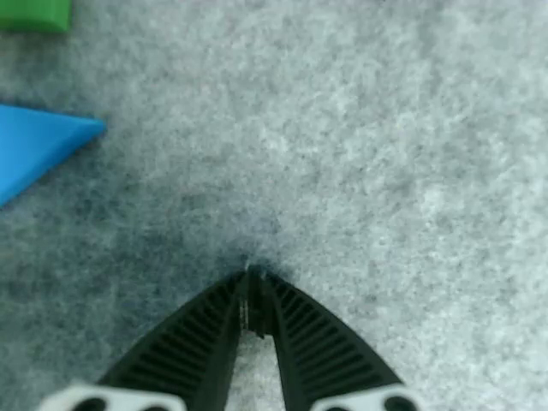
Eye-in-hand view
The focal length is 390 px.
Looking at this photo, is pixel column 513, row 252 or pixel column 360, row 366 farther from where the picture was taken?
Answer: Pixel column 513, row 252.
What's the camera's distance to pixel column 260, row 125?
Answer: 0.113m.
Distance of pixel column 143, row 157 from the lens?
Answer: 0.114m.
